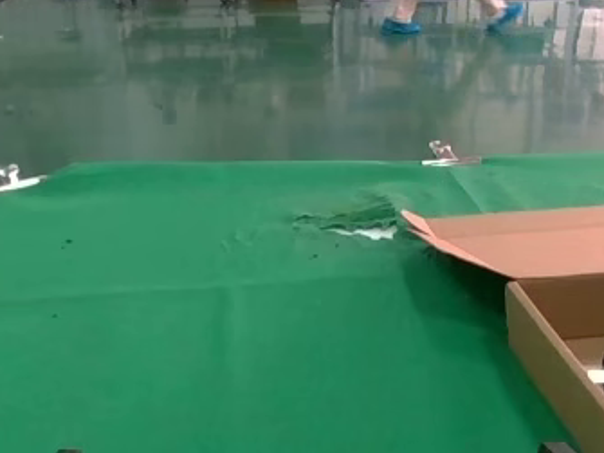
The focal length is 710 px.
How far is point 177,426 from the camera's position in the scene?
47.7 cm

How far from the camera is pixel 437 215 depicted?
763 millimetres

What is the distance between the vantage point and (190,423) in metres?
0.48

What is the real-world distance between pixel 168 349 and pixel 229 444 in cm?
11.5

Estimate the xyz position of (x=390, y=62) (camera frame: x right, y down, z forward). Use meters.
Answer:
(0.471, -0.877, 3.743)

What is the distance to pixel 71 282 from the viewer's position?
2.112 feet

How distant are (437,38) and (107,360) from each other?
3939 mm

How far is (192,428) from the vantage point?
0.47m

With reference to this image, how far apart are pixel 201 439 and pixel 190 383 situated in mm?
58

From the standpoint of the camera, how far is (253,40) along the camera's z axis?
4.17 meters

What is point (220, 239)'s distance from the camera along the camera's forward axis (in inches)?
28.17

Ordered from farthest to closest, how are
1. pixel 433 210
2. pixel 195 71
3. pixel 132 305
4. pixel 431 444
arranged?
pixel 195 71 → pixel 433 210 → pixel 132 305 → pixel 431 444

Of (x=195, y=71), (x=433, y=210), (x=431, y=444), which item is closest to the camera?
(x=431, y=444)

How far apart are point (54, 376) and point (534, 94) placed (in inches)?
122.33

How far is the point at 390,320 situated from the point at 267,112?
2.60 m

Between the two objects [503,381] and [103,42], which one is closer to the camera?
[503,381]

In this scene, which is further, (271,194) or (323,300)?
(271,194)

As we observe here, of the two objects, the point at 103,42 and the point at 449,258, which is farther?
the point at 103,42

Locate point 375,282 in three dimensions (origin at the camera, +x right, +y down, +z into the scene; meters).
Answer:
(0.065, 0.049, 0.633)

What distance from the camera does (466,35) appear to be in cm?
425.1

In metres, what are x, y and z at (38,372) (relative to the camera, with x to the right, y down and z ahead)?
(-0.196, 0.108, 0.529)

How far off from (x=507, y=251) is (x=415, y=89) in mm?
2810

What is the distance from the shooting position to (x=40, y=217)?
2.523ft
